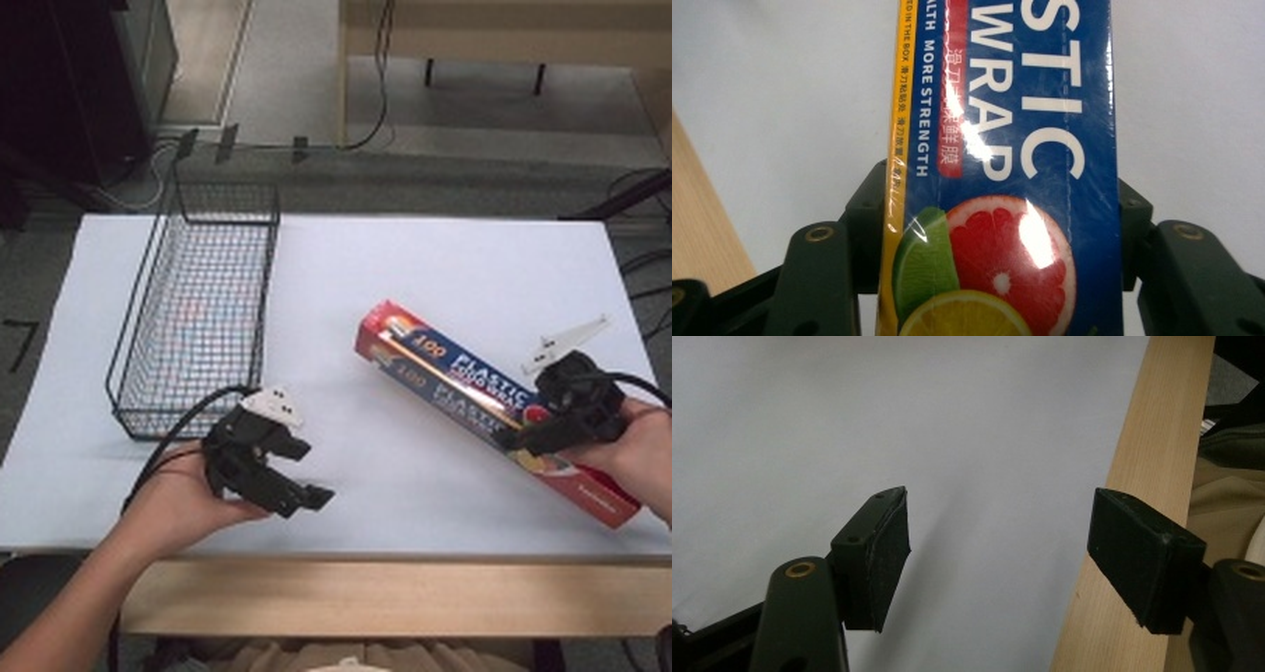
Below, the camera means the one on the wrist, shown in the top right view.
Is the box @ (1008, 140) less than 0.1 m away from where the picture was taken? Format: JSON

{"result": true}

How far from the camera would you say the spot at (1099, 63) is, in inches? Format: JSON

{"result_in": 3.0}

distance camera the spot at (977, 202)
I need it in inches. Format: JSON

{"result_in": 2.7}

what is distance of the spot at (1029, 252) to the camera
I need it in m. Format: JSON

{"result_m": 0.068}

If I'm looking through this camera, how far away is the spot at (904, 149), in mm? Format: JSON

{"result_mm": 73}

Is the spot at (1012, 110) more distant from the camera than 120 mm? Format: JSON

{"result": false}

